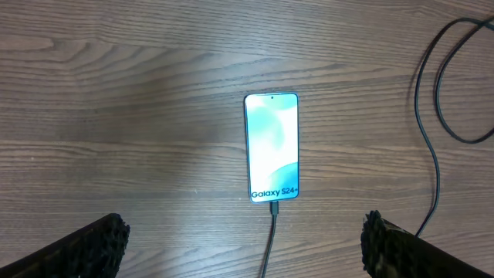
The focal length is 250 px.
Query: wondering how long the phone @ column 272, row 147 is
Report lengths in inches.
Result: 6.1 inches.
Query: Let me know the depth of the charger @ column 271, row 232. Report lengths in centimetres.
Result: 39.5 centimetres.
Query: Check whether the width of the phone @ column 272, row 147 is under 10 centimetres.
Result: Yes.
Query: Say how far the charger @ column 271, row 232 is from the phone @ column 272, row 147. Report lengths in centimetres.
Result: 14.0 centimetres.
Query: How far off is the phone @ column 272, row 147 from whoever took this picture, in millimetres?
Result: 357 millimetres.
